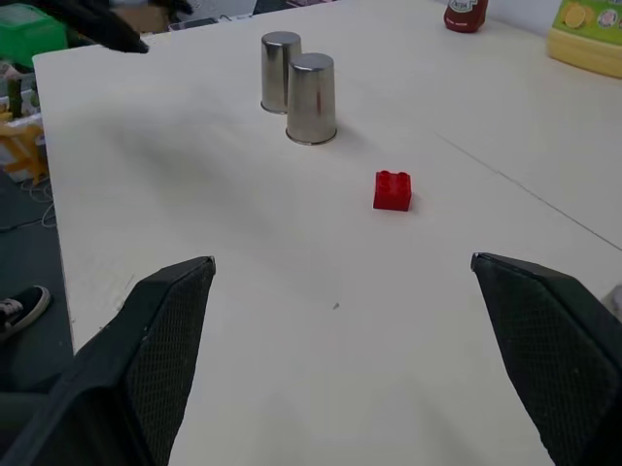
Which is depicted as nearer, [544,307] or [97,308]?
[544,307]

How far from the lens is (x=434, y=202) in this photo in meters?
0.312

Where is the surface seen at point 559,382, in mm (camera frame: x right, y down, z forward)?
(46, 27, 69)

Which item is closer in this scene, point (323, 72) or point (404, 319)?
point (404, 319)

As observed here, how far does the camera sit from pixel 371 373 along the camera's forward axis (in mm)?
208

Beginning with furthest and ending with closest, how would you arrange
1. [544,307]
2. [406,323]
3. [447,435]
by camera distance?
[406,323]
[447,435]
[544,307]

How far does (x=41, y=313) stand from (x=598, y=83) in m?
1.262

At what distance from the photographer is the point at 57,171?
35.9 cm

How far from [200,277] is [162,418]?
33 millimetres

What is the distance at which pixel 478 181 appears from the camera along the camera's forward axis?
33.0cm

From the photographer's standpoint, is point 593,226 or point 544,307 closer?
point 544,307

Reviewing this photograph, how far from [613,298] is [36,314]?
119.3 centimetres

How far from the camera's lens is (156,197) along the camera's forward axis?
12.83 inches

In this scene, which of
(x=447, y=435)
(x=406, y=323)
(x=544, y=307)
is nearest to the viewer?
(x=544, y=307)

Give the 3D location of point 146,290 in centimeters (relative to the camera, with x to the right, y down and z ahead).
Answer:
(-3.1, 1.1, 7.5)

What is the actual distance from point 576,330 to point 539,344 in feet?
0.036

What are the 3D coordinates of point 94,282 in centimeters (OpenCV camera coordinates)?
(-14.7, 3.5, 26.6)

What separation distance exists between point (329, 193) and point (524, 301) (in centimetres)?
25.0

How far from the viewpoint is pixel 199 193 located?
1.075 ft

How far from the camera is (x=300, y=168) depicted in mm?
352

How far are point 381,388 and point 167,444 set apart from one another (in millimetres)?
152

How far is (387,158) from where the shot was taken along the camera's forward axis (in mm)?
358

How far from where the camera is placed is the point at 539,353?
7.4 cm
